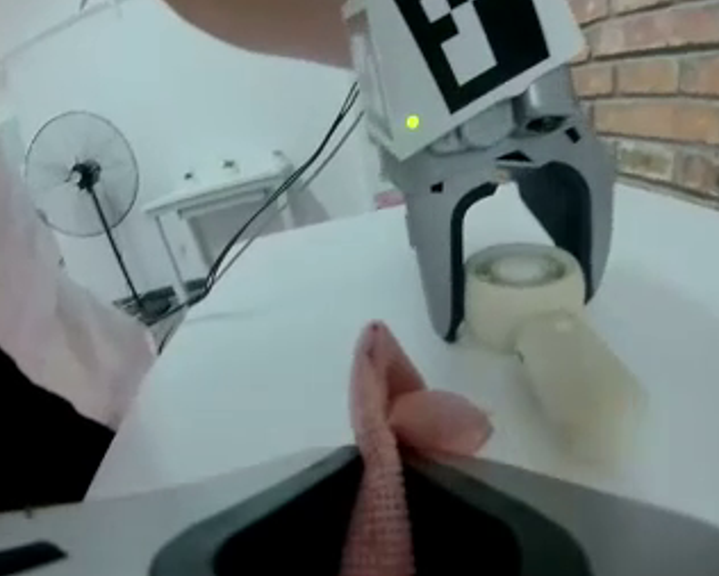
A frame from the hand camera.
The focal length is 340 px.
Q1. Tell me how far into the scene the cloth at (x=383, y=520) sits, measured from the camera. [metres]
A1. 0.077 metres.

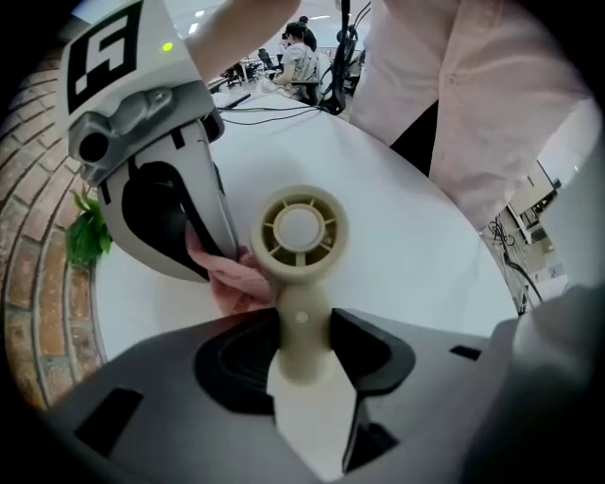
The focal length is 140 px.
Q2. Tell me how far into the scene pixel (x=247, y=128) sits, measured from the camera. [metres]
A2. 0.228 metres.

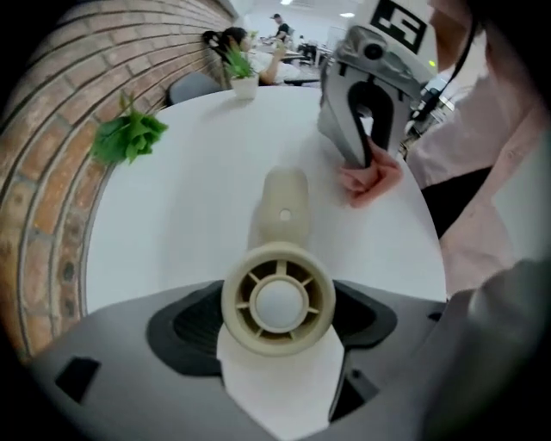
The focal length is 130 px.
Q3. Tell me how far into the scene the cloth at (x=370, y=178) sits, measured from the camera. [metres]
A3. 0.097 metres.

